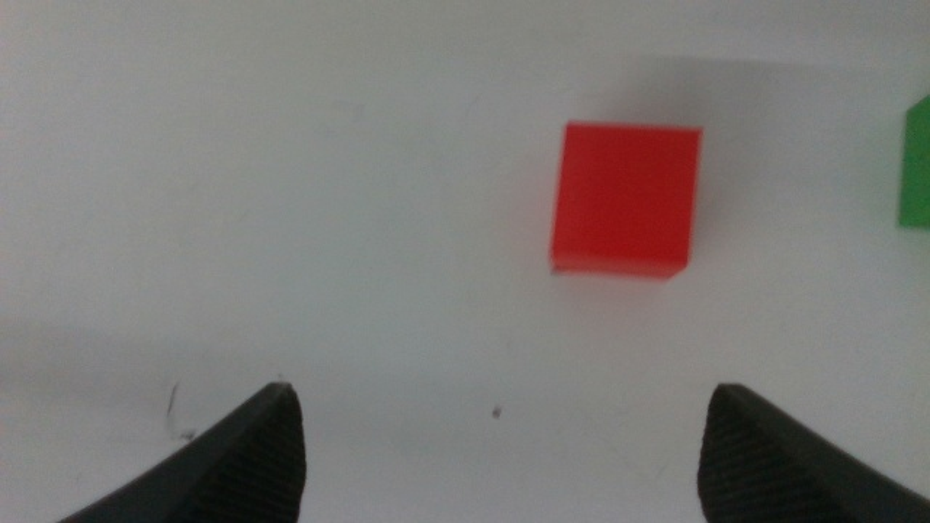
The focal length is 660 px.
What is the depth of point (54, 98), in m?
0.331
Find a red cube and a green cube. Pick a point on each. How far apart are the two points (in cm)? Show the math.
Red cube: at (625, 196), depth ≈ 24.4 cm
Green cube: at (917, 164), depth ≈ 26.5 cm
Gap in the image plane ≈ 12.4 cm
Depth gap = 26.5 - 24.4 = 2.1 cm
Total distance = sqrt(gap in the image plane^2 + depth gap^2) = sqrt(12.4^2 + 2.1^2) = 12.6 cm
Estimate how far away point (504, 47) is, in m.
0.302
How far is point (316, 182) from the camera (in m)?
0.308
